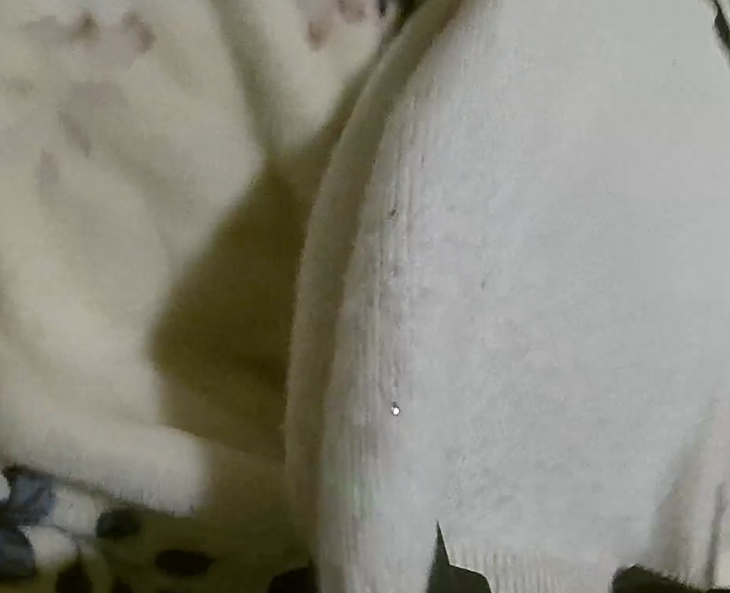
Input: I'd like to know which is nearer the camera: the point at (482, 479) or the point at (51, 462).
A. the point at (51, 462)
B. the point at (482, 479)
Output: A
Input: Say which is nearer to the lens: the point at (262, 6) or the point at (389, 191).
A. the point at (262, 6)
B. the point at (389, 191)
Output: B
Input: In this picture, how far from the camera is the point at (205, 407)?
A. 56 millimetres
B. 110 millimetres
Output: B
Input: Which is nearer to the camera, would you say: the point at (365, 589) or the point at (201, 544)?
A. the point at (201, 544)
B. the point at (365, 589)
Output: B
